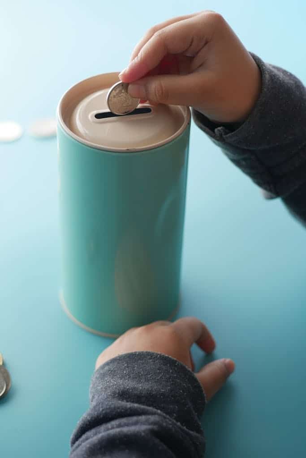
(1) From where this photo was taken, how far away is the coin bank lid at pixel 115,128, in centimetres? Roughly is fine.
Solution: 57
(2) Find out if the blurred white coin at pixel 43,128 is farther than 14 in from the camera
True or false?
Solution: true
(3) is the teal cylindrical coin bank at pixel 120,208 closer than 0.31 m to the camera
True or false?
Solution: false
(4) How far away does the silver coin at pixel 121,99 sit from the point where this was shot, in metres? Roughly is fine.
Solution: 0.57
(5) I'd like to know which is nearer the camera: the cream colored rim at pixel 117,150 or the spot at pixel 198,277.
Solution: cream colored rim at pixel 117,150
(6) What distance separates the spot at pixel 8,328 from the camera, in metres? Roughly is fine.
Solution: 0.63
